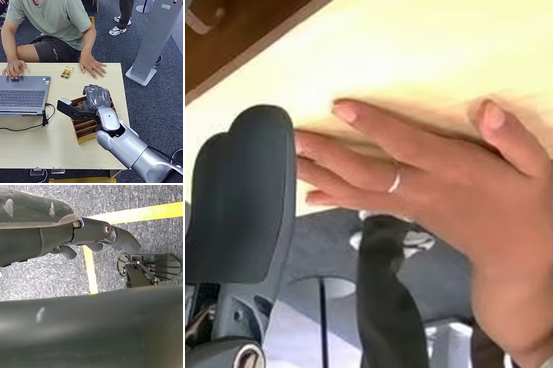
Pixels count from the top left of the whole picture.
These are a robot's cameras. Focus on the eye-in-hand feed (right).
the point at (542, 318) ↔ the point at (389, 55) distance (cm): 33.3
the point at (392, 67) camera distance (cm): 39.1
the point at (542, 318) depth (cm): 61.9
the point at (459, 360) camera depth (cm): 359.0
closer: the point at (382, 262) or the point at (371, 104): point at (371, 104)
